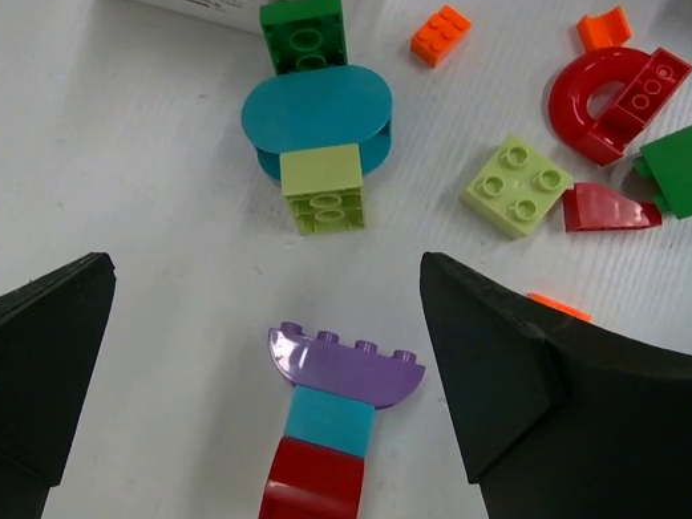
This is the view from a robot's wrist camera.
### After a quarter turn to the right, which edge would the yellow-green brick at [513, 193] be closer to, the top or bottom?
Bottom

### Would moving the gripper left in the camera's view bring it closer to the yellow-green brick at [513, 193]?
No

